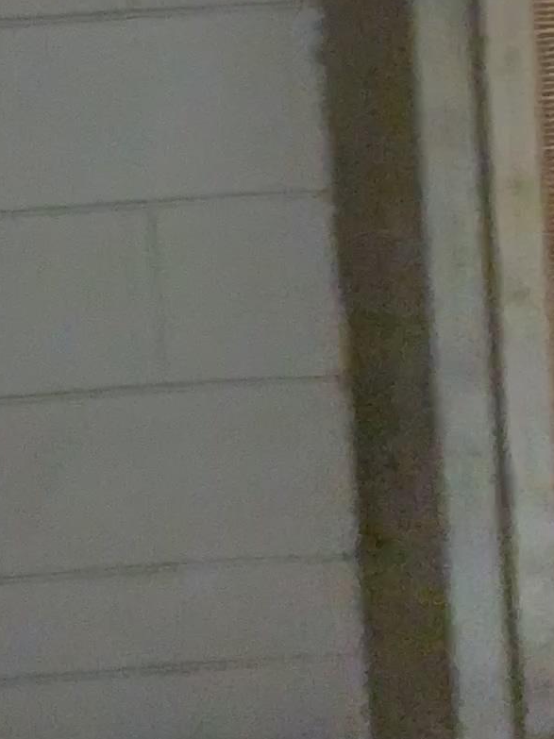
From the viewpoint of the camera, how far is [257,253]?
318 centimetres

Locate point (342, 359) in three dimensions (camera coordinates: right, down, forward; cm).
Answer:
(14, -2, 321)

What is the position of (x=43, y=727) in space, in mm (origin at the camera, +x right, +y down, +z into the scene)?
(-507, 773, 3390)

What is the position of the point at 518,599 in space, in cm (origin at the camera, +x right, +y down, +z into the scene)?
(53, 50, 336)

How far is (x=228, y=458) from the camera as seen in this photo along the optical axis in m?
3.28

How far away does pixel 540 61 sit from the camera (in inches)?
126

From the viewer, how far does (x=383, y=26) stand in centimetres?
296

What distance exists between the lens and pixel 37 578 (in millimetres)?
3334

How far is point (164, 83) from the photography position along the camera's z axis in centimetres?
310

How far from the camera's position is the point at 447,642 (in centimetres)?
319

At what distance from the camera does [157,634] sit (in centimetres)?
336

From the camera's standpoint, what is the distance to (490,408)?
3203 mm
